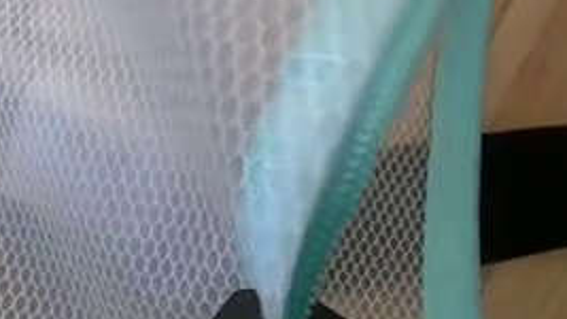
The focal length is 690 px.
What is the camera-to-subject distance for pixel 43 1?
0.205 meters

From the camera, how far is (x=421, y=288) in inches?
8.39

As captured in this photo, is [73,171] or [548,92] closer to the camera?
[73,171]

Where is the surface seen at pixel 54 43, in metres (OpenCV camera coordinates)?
(-0.068, -0.034, 0.201)

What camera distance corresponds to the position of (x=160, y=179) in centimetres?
18.6

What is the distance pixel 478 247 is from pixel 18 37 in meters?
0.162

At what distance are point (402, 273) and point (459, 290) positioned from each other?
0.88 inches

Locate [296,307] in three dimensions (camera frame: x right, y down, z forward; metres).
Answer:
(0.002, 0.020, 0.095)

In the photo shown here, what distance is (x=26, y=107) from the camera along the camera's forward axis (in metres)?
0.198

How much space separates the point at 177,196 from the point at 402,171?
0.075 metres

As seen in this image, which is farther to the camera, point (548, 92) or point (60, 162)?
point (548, 92)

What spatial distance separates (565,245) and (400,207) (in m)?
0.076

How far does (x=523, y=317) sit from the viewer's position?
0.245 metres

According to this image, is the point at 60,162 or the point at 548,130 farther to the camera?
the point at 548,130

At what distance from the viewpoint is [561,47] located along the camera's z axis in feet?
0.880

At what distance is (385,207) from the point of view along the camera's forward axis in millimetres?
215

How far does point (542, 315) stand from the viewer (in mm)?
247

